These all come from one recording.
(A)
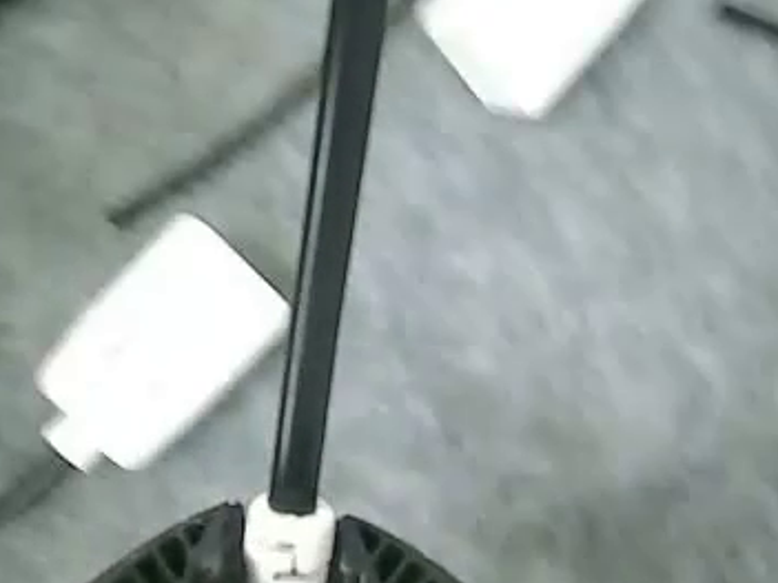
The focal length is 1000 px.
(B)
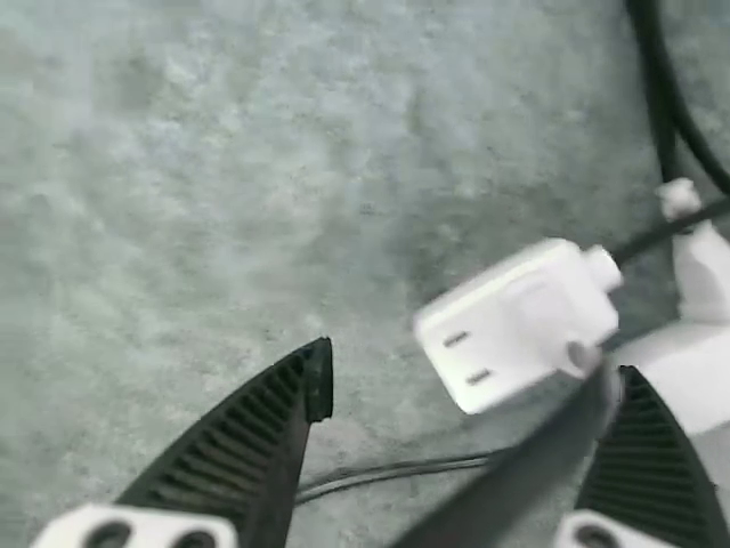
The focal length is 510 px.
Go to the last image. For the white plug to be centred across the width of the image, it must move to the left.
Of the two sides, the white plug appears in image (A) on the left.
